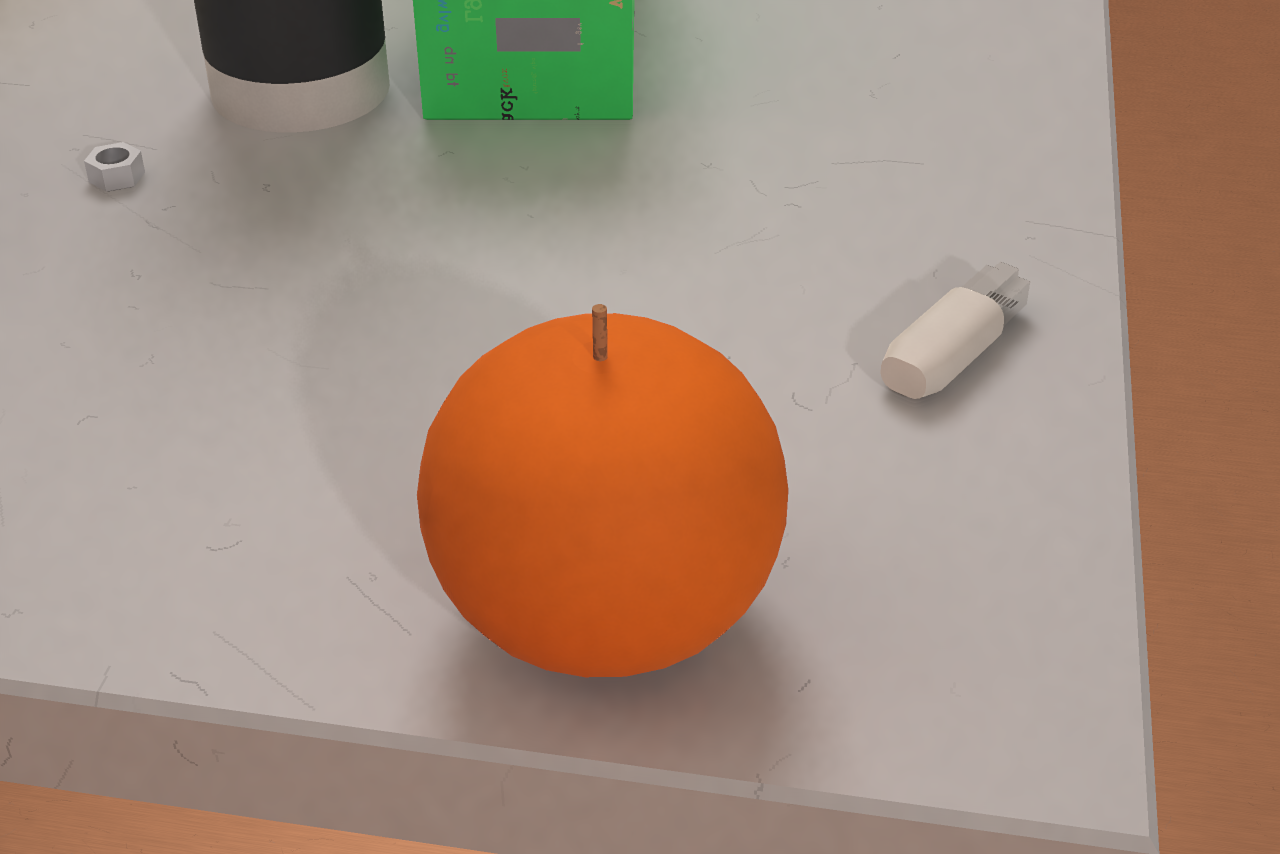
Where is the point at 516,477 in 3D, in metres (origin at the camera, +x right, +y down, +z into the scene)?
(-0.020, 0.008, 0.294)

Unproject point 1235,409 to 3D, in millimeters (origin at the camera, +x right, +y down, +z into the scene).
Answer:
(556, -16, 1656)

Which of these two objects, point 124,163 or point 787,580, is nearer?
point 787,580

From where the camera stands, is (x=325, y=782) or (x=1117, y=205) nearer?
(x=325, y=782)

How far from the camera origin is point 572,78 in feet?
1.600

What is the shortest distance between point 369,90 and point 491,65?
37 millimetres

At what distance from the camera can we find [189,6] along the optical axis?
554mm

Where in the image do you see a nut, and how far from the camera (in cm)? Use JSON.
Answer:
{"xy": [114, 166], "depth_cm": 46.4}

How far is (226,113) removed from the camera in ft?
1.627

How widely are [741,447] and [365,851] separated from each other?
1.025 m

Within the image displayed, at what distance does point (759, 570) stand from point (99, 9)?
0.345 metres

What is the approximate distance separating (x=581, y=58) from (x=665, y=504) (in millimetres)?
224

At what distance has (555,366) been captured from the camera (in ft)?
0.995

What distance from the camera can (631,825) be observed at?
0.321 m

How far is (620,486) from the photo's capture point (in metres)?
0.291

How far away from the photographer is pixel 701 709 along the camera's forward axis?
32.4 centimetres

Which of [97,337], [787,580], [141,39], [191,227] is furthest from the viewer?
[141,39]

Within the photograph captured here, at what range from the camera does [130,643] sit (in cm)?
33.7
